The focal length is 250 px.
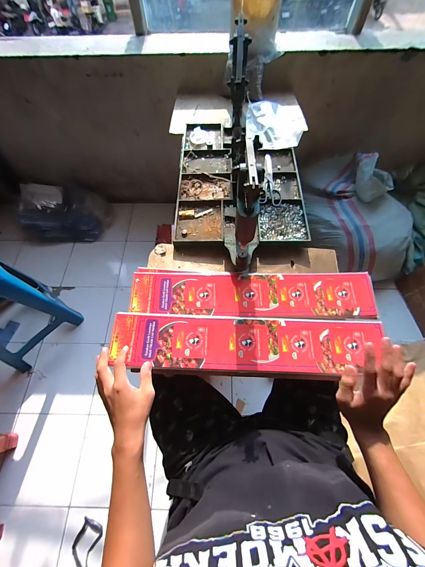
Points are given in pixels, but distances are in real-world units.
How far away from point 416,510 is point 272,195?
2.285 ft

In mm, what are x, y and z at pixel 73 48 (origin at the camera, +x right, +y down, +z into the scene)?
(-619, -1048, 1125)

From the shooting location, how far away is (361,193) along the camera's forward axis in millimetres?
1230

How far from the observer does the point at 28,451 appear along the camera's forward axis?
3.726 feet

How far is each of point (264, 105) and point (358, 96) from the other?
2.148 ft

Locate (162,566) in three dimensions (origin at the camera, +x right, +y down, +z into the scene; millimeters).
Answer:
(-48, 273, 244)

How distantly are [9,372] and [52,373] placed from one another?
0.194 meters

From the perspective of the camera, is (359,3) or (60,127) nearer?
(359,3)

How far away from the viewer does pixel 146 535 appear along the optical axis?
1.231 ft

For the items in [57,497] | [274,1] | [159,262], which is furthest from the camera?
[57,497]

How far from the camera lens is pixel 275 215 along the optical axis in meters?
0.704

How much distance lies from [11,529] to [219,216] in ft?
4.860

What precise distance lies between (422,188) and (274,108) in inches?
43.86

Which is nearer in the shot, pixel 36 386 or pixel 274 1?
pixel 274 1

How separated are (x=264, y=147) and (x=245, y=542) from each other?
919 mm

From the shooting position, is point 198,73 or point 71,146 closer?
point 198,73

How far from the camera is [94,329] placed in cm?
135.2

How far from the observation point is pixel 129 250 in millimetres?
1641

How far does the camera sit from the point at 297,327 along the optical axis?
55.0 cm

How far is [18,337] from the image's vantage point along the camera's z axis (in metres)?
1.387

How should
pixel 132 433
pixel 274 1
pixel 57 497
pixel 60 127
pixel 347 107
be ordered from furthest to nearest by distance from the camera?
pixel 60 127 → pixel 347 107 → pixel 57 497 → pixel 274 1 → pixel 132 433

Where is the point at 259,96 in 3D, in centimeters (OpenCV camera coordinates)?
(20.1, -79.7, 107.8)

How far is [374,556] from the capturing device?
207 millimetres
